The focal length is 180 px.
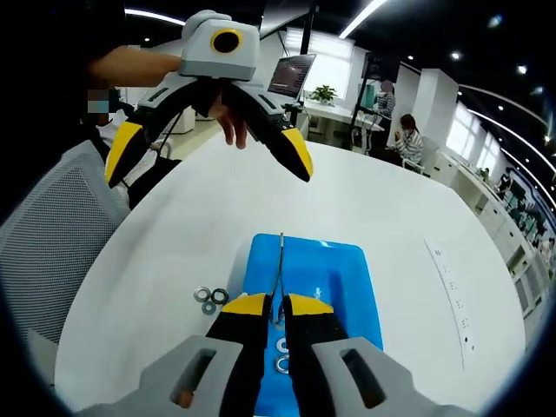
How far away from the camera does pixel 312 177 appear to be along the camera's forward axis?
1.374 feet

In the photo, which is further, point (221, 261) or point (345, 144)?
point (345, 144)

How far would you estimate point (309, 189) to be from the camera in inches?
14.78

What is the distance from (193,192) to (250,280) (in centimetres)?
22.9

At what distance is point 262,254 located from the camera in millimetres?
195

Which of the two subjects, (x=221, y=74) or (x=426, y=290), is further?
(x=426, y=290)

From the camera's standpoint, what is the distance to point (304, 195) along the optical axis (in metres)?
0.355

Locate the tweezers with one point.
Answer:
(280, 270)

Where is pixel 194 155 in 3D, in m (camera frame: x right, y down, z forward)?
(-0.226, -0.150, 0.434)

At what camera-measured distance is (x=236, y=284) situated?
0.195 meters

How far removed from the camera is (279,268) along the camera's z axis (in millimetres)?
205

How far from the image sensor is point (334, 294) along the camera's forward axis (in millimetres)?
197

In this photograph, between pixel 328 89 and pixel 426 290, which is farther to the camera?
pixel 328 89

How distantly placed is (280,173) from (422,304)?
0.387m

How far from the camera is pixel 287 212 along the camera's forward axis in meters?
0.309

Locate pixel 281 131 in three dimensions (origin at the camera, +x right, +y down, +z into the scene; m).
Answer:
(0.002, -0.069, 0.147)

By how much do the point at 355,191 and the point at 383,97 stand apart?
71.98 inches

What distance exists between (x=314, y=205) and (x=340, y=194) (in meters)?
0.086
